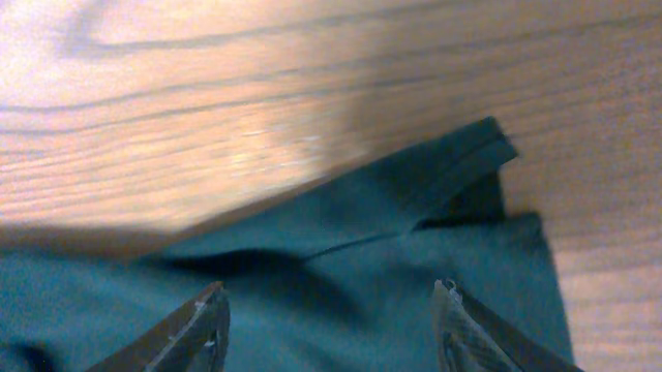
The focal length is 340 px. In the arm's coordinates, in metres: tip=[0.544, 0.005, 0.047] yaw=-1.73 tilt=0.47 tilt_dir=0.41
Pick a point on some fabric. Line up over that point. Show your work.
Fabric: at (329, 265)
Going straight down, the gripper lands at: (358, 263)
Error right in the picture: about -0.013 m
Error up in the picture: about -0.002 m
Picture right, in the arm's axes = (cos(yaw), sin(yaw)) = (cos(-1.73), sin(-1.73)) = (-0.159, -0.987)
Picture up, in the arm's axes = (-sin(yaw), cos(yaw)) = (0.987, -0.159)
Move = error right * picture right + error up * picture up = -0.013 * (-0.159, -0.987) + (-0.002) * (0.987, -0.159) = (0.000, 0.013) m
Target = tip + move = (0.544, 0.005) + (0.000, 0.013) = (0.544, 0.018) m
Length of the move = sqrt(0.000^2 + 0.013^2) = 0.013 m
Lined up before moving (within 0.02 m)? 0.013 < 0.02, so yes
